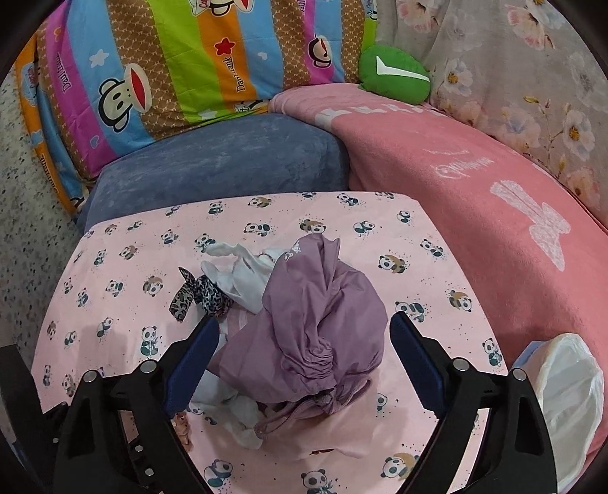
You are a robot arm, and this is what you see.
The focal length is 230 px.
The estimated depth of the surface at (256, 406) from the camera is 0.154m.
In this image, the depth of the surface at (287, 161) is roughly 0.546m.
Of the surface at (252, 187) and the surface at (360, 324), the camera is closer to the surface at (360, 324).
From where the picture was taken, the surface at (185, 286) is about 0.172m away.
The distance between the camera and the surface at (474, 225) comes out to 0.320m.
